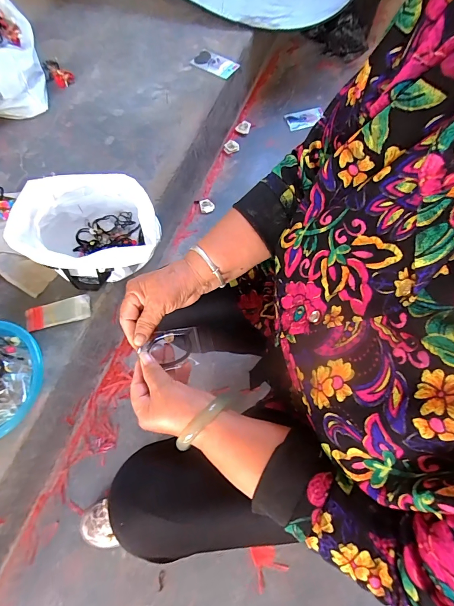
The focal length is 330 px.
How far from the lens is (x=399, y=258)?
0.225 meters

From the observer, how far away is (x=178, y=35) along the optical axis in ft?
3.620

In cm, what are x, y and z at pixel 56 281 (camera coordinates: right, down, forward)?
(-38.9, -4.8, 76.2)

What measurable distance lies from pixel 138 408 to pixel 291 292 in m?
0.209

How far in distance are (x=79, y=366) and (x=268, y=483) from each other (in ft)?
1.878

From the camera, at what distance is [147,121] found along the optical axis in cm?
96.1

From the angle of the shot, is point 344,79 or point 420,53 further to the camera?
point 344,79

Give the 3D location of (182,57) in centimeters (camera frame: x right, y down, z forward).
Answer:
(-13.9, -76.3, 103.9)

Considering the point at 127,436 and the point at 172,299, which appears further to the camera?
the point at 127,436

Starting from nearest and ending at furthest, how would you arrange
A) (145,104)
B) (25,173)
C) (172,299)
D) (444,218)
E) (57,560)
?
1. (444,218)
2. (172,299)
3. (57,560)
4. (25,173)
5. (145,104)

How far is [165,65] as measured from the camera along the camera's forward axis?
102.3 centimetres

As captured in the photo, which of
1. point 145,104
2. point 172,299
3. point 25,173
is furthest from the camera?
point 145,104

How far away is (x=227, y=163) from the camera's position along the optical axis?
3.690ft

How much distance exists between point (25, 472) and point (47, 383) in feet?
0.612

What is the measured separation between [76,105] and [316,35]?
971 millimetres

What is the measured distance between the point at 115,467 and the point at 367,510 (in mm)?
671

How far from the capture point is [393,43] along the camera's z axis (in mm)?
220

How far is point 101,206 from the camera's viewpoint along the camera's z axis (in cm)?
81.3

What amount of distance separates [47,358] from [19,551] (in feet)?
1.457

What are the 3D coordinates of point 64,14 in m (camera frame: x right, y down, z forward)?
(-0.560, -0.992, 1.149)

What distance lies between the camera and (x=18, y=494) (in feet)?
2.233

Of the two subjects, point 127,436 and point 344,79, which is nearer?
point 127,436

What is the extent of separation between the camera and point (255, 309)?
48.7 cm
